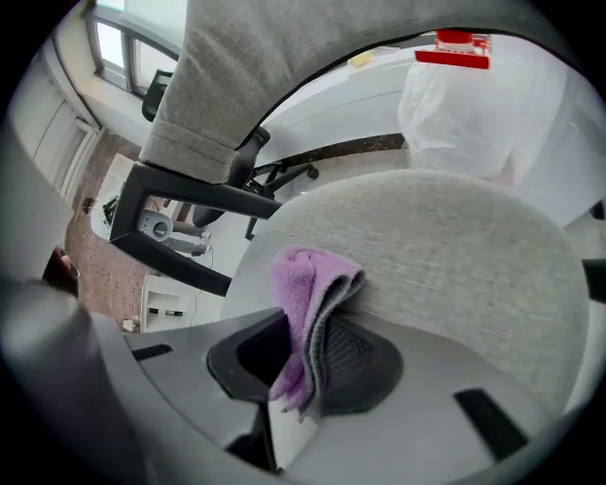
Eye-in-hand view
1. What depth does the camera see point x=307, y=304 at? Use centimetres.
9.3 cm
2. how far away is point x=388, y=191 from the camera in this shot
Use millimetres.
118 mm
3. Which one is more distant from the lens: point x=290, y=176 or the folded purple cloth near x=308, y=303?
point x=290, y=176
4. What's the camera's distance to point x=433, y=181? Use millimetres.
96 mm
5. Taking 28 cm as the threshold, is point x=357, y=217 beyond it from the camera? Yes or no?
no
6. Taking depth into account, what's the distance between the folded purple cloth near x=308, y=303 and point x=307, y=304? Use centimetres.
0.1 cm
